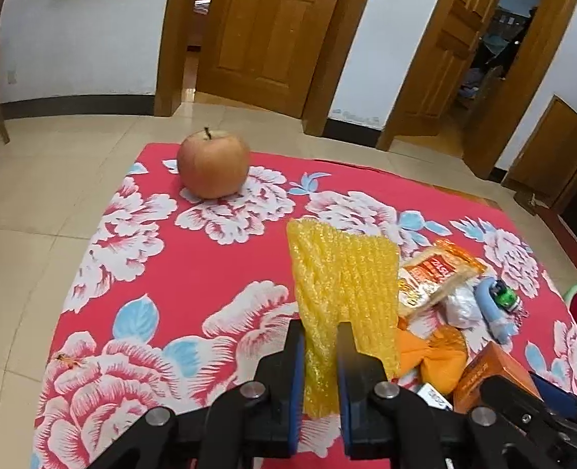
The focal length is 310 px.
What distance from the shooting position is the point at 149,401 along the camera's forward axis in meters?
0.152

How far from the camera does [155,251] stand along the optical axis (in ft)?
0.779

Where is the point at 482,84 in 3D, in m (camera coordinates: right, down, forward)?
(2.058, -1.694, 2.661)

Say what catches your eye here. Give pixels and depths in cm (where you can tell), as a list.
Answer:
- apple [212,164]: 26.4 cm
- yellow foam fruit net [344,300]

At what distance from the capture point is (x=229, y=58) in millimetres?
1764

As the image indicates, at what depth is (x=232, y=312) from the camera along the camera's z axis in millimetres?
212

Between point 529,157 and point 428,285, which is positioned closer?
point 428,285

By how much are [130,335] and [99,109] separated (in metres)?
1.854

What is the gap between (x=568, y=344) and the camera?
242 millimetres

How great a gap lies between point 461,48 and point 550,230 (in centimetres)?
154.2

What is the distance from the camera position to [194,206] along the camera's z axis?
286 mm

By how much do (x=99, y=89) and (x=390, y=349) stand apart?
1950 millimetres

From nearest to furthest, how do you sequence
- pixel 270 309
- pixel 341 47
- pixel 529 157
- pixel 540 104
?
pixel 270 309
pixel 341 47
pixel 540 104
pixel 529 157

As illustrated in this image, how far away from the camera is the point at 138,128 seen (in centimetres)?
145.9

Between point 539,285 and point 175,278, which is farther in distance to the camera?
point 539,285

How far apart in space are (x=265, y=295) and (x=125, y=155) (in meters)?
1.337

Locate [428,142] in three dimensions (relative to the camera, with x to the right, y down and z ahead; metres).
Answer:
(1.094, -0.750, 2.231)

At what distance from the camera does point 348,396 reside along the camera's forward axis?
0.074 m
